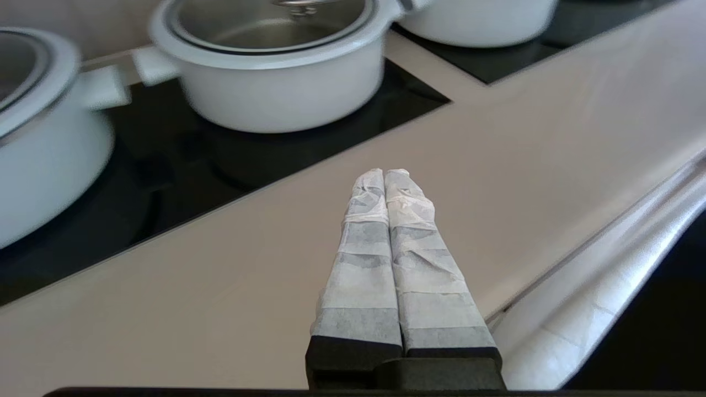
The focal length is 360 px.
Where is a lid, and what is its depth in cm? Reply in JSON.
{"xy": [234, 26], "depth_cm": 64.3}
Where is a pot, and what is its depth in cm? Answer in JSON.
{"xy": [55, 134], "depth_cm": 37.8}
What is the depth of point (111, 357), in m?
0.309
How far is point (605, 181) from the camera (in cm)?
45.7
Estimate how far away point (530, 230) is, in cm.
40.6
